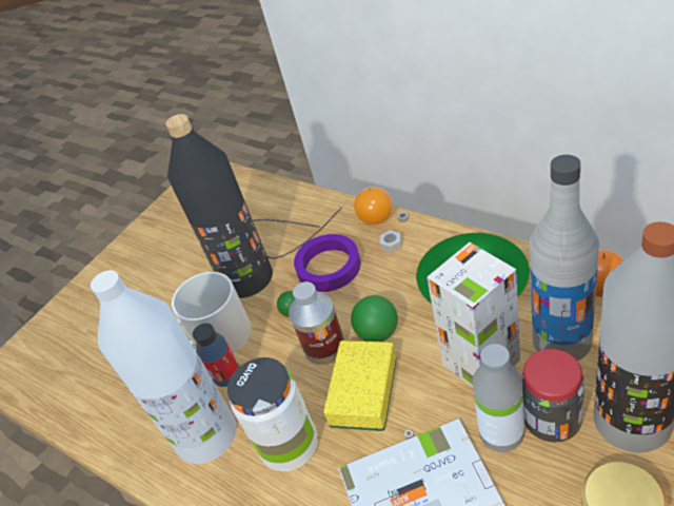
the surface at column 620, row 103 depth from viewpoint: 115.9 centimeters.
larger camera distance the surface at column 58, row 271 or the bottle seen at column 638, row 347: The surface at column 58, row 271.
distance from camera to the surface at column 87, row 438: 98.5 centimeters.
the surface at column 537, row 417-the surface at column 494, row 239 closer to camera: The surface at column 537, row 417.
